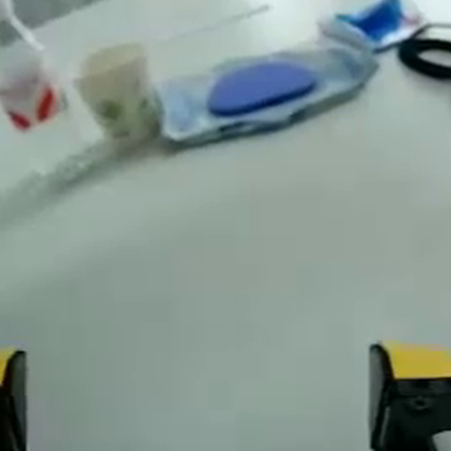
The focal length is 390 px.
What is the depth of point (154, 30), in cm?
64.4
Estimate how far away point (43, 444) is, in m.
0.17
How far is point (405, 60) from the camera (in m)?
0.36
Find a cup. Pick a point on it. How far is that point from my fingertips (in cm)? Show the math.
Where the fingertips would meet: at (179, 337), depth ~ 12.4 cm
Cup: at (113, 82), depth ~ 32.2 cm
Forward = object depth - fingertip depth = 32.2 - 12.4 = 19.8 cm
Right of the fingertips ~ -6.0 cm
Down from the fingertips ~ -13.8 cm
Total distance = sqrt(forward**2 + right**2 + down**2) = sqrt(19.8**2 + (-6.0)**2 + (-13.8)**2) = 24.9 cm
